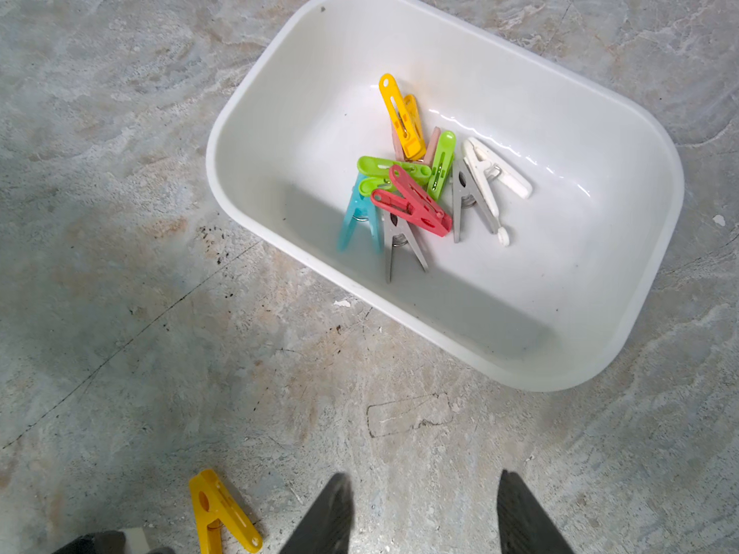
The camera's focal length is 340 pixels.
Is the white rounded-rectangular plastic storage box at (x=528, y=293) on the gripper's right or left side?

right

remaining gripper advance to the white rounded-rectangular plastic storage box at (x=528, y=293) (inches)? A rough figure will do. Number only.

6

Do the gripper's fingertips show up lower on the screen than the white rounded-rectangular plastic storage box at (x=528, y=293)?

yes

